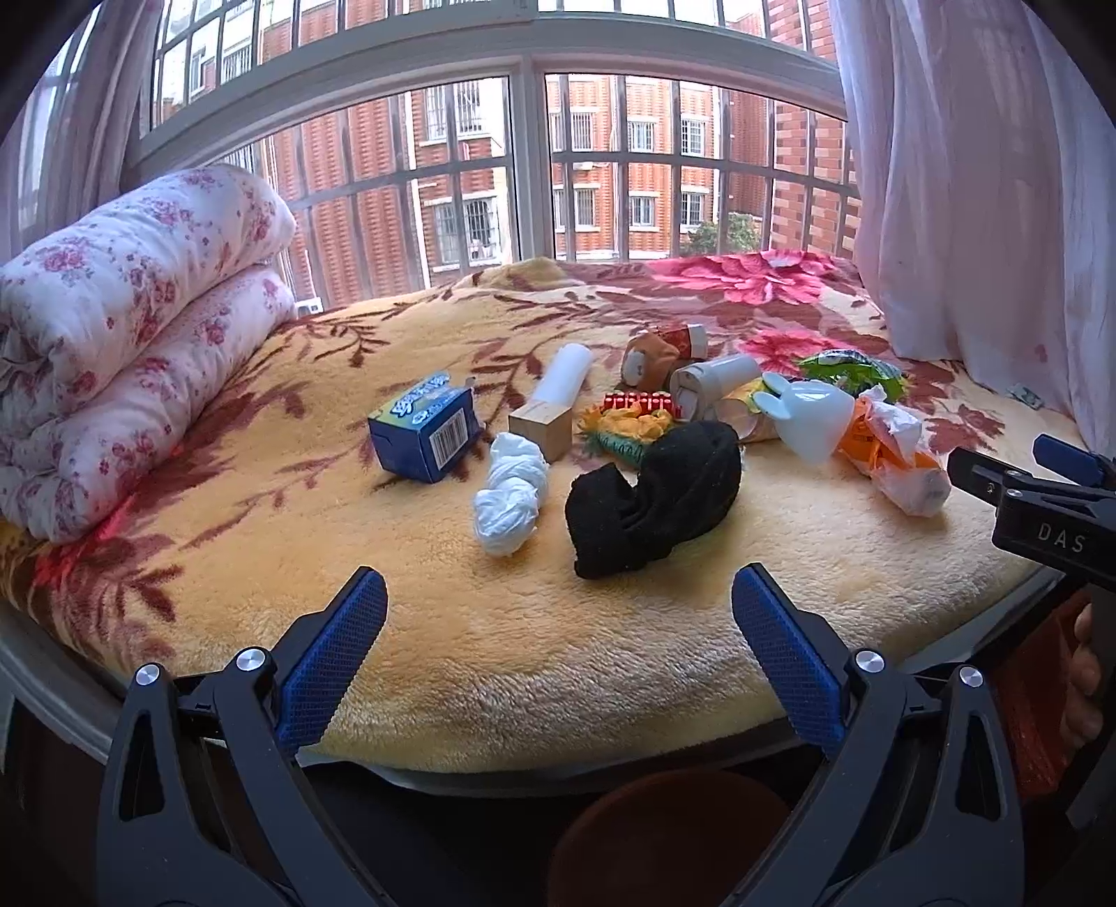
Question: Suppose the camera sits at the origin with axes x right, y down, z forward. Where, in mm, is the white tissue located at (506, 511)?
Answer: (-28, 29, 215)

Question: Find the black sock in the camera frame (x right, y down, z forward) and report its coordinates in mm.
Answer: (28, 33, 193)

